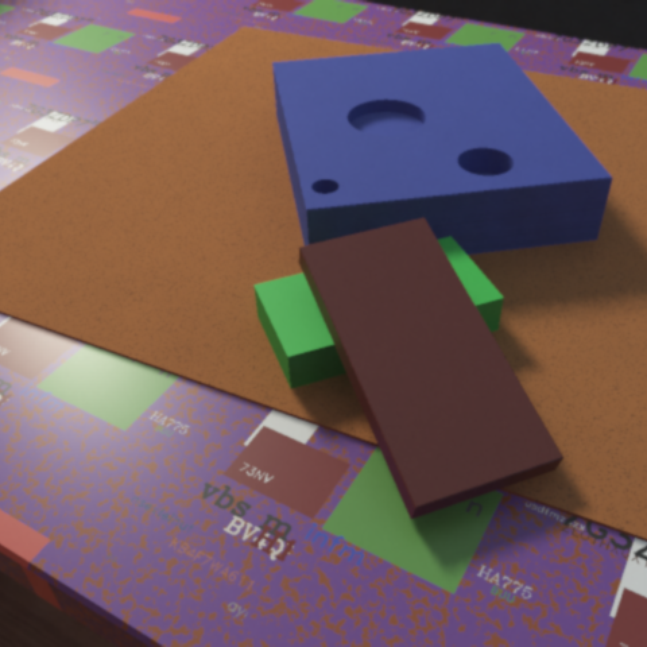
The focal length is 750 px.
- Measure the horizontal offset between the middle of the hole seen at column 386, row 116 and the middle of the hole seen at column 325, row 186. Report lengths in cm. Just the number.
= 9.1
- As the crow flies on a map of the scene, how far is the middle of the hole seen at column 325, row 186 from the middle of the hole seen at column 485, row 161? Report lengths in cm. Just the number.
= 9.5
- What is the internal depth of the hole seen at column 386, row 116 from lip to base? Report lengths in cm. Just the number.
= 0.9
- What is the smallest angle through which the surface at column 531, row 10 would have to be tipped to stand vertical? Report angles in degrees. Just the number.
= 0
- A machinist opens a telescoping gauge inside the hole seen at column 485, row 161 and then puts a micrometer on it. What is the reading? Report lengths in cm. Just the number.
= 3.2
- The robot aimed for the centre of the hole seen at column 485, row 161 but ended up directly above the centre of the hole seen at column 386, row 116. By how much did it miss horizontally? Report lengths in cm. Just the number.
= 8.0
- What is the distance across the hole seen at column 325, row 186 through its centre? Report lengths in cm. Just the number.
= 1.6
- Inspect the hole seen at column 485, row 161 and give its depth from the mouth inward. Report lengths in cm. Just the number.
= 1.6
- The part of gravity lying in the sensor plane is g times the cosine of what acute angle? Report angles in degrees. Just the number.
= 42
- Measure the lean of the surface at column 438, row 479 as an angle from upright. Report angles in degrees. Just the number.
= 76
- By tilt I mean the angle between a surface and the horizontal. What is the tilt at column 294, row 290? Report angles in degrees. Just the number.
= 0
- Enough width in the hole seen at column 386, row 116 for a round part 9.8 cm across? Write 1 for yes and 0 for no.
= 0
